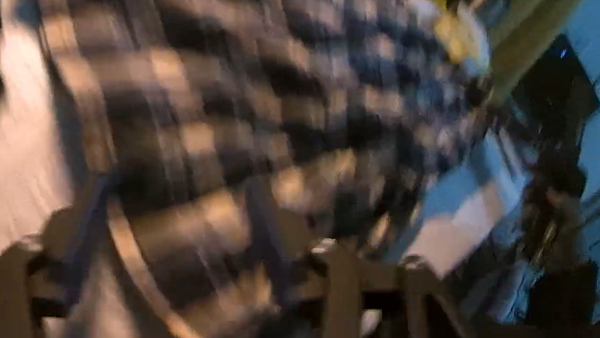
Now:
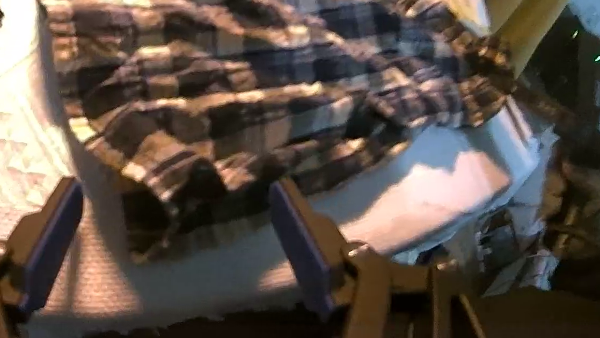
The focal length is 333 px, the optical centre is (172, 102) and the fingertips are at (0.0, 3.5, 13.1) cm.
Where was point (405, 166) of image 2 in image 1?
[418, 224]
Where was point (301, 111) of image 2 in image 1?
[344, 192]
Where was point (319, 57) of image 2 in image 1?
[349, 118]
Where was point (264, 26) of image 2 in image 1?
[299, 85]
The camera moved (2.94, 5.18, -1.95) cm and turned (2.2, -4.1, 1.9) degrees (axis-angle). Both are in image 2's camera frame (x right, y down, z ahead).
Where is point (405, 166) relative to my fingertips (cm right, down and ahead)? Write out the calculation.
Match in image 1: (418, 224)
Lens distortion: too large to triangulate
Estimated depth ≈ 19.5 cm
Right of the camera ≈ 17.0 cm
Down from the camera ≈ 4.6 cm
Offset = (right, down, depth) - fingertips = (17.0, 4.6, 19.5) - (0.0, 3.5, 13.1) = (17.0, 1.1, 6.4) cm
Between the fingers? no
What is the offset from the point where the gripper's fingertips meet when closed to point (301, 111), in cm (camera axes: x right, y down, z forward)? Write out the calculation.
Match in image 1: (344, 192)
Lens distortion: too large to triangulate
Estimated depth ≈ 16.0 cm
Right of the camera ≈ 6.6 cm
Down from the camera ≈ 0.4 cm
Offset = (right, down, depth) - fingertips = (6.6, 0.4, 16.0) - (0.0, 3.5, 13.1) = (6.6, -3.1, 2.9) cm
Between the fingers? no
